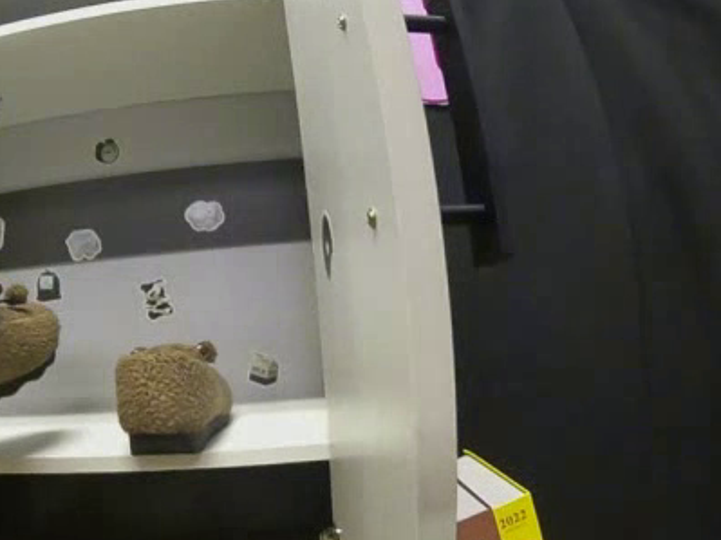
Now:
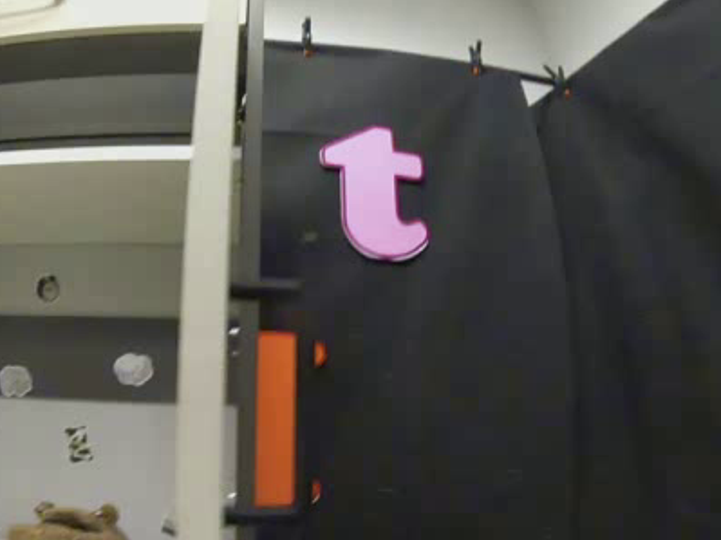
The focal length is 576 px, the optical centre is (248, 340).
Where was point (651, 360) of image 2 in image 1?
[697, 196]
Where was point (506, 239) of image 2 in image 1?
[545, 88]
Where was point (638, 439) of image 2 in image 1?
[695, 273]
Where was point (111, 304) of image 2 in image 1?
[175, 156]
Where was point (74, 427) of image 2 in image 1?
[150, 282]
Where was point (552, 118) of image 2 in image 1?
out of view
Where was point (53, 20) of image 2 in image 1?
out of view
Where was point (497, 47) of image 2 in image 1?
out of view
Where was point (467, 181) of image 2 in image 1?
[498, 37]
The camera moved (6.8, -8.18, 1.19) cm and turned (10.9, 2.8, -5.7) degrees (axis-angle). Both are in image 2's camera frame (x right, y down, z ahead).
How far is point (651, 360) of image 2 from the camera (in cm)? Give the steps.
In image 1: (697, 196)
Lens distortion: too large to triangulate
Depth: about 68.8 cm
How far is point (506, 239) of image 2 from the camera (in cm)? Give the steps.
In image 1: (545, 88)
Lens distortion: too large to triangulate
Depth: about 87.8 cm
